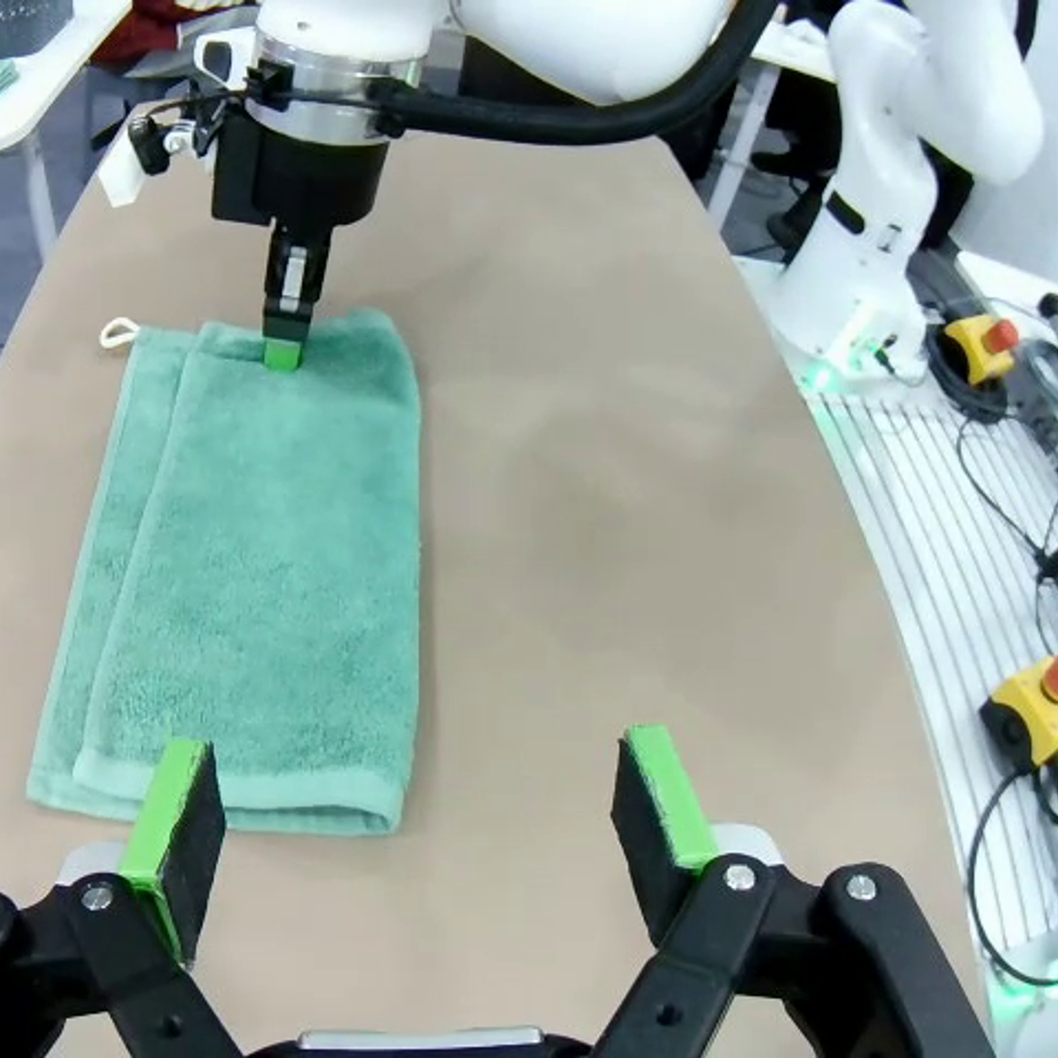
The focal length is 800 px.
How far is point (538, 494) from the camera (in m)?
0.482
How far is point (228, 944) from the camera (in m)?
0.315
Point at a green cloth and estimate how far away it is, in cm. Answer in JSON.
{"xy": [245, 607], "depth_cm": 41.5}
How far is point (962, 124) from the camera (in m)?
0.511
